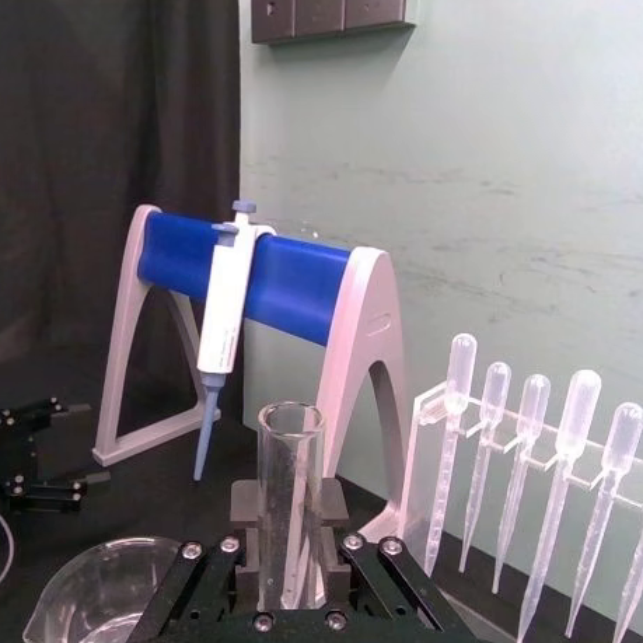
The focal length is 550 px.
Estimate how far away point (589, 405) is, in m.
0.288
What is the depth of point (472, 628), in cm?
40.8
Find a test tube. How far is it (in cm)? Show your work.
Pixel: (290, 441)
Opposite edges: (257, 506), (319, 506)
Span in the image = 319 − 257 = 62 px
True span ≈ 1.6 cm
Distance from the camera = focal length × true span / span in the image = 550 × 1.6 / 62 = 14.2 cm
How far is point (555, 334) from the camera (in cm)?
67.0
